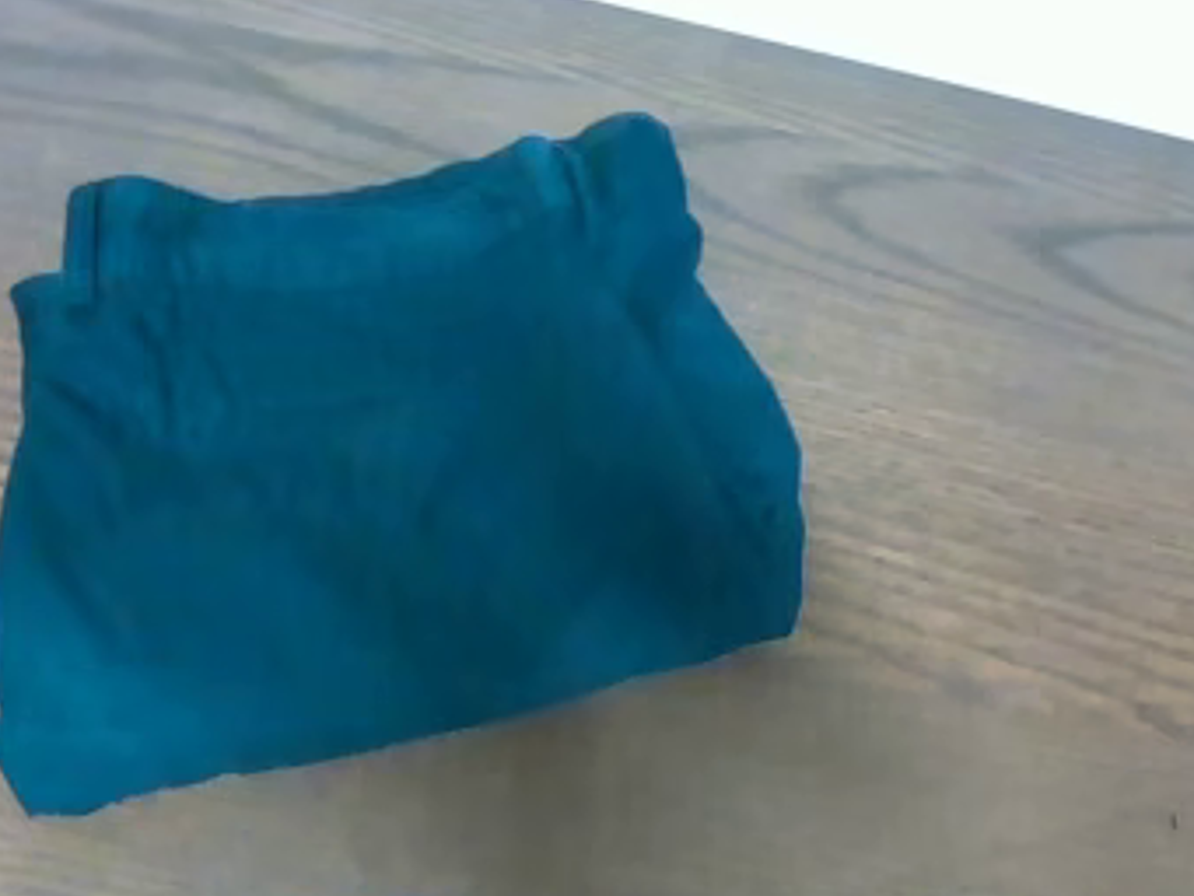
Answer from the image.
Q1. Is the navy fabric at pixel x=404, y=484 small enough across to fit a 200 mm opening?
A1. No.

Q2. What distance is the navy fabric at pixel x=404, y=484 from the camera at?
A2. The distance from the camera to the navy fabric at pixel x=404, y=484 is 15.9 in.

